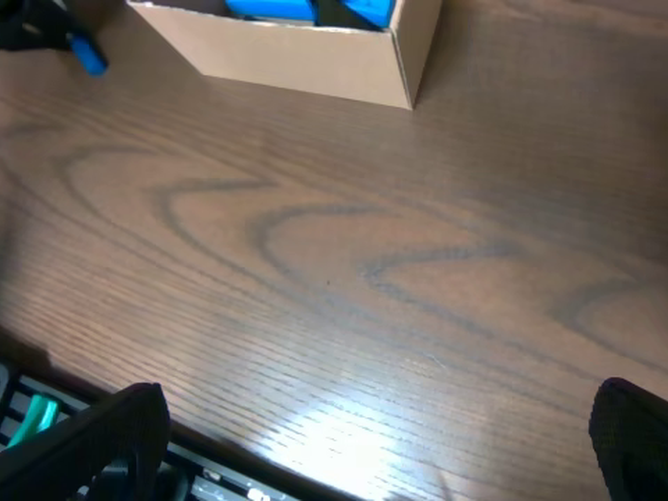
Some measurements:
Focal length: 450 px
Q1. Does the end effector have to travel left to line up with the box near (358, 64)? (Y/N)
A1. Y.

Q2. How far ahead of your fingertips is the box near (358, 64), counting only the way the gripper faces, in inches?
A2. 9.9 inches.

